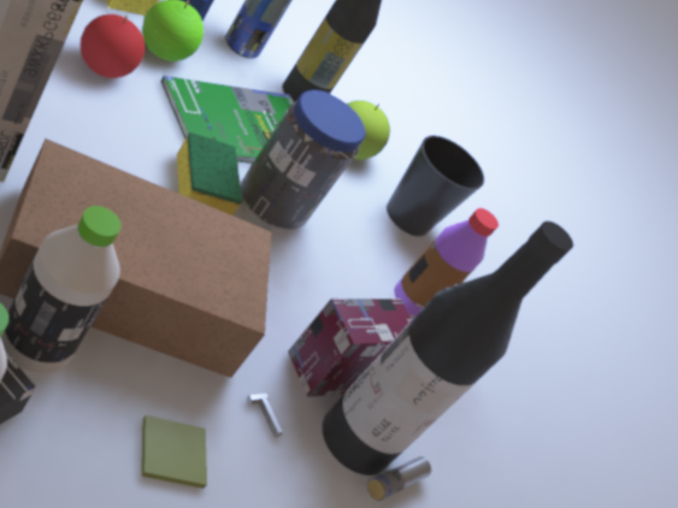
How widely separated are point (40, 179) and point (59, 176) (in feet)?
0.07

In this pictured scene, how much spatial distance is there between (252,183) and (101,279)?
1.166 feet

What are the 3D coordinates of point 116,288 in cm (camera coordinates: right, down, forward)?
(-18.9, 2.9, 84.9)

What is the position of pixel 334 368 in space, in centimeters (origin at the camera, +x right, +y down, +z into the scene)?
(-0.5, 10.7, 93.9)

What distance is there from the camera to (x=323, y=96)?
42.31 inches

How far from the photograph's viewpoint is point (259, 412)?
0.92 meters

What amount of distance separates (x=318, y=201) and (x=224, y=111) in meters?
0.18

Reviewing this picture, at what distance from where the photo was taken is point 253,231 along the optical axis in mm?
975

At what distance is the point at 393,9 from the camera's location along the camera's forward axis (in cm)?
164.8

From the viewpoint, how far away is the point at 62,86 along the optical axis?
108.2 cm

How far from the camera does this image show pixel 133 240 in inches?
34.68

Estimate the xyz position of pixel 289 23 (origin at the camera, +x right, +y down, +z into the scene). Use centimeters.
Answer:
(-7.0, -32.8, 143.8)

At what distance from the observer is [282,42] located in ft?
4.56

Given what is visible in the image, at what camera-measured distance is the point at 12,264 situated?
829 mm

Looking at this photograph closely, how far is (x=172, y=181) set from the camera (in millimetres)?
1074
